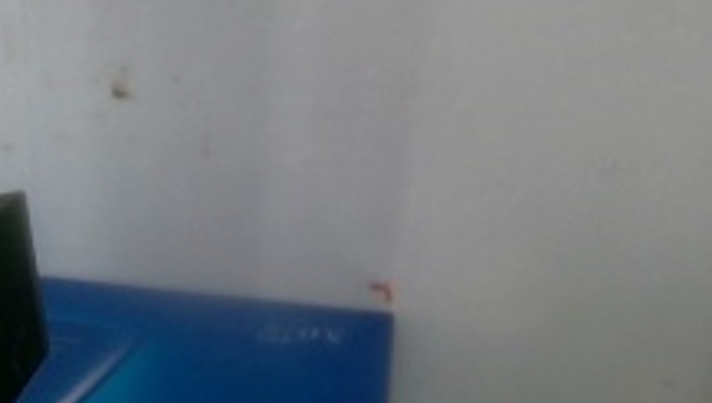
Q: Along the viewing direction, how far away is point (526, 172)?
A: 28.6 centimeters
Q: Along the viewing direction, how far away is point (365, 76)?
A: 28.0 centimeters
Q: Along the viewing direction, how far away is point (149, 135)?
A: 29.2 centimeters
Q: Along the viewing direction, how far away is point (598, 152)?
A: 28.2 centimeters
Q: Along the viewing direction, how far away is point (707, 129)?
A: 27.7 centimeters
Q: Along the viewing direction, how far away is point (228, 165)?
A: 29.3 centimeters
